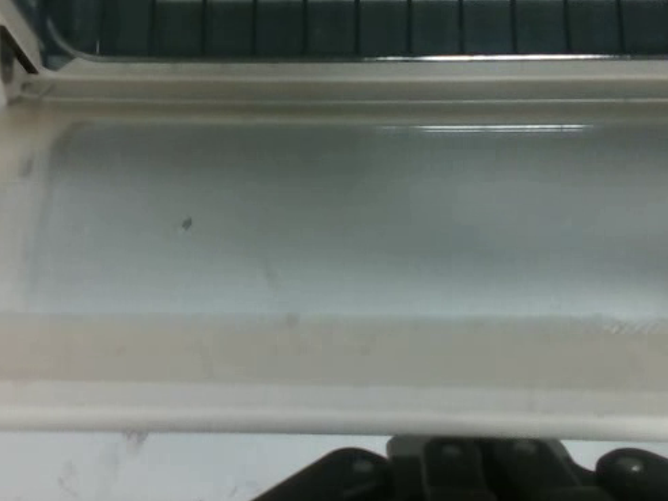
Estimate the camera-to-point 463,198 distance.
39.1 cm
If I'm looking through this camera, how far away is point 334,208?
39.3 cm
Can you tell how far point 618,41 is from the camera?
39.7 cm
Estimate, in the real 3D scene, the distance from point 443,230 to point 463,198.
1.8 cm
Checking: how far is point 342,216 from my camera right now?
39.2 cm
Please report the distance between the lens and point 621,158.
39.3 cm
